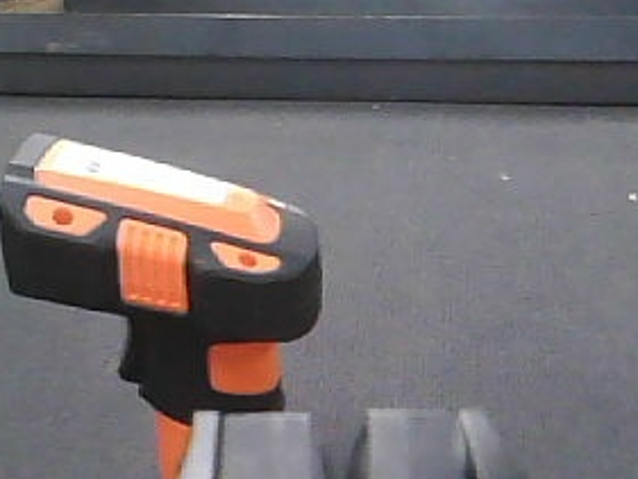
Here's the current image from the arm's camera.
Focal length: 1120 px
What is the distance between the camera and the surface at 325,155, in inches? about 35.0 in
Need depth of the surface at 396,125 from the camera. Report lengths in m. about 0.952 m
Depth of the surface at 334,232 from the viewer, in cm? about 75.6 cm
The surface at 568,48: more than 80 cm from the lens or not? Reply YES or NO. YES
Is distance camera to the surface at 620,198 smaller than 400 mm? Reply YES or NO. NO
